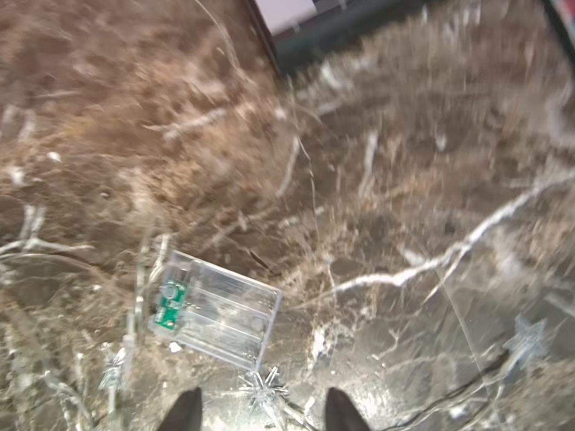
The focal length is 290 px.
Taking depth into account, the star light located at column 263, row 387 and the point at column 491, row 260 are 16.8 centimeters apart.
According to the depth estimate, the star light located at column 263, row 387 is 18.3 centimeters from the camera.
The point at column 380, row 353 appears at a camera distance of 19.0 centimeters.
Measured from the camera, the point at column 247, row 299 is 19.1 centimeters away.
